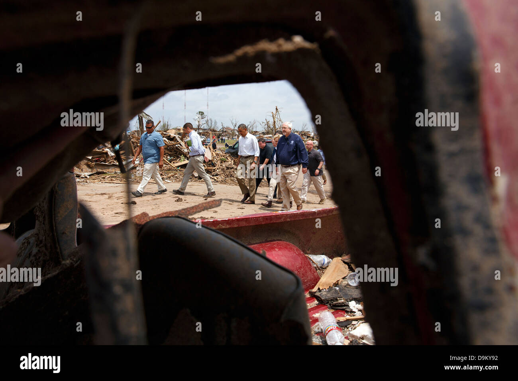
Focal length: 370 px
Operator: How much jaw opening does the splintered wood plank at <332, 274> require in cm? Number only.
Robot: 11
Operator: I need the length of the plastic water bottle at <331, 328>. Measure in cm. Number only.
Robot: 20
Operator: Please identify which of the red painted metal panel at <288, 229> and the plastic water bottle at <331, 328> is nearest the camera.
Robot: plastic water bottle
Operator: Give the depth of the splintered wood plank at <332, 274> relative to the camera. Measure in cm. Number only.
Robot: 258
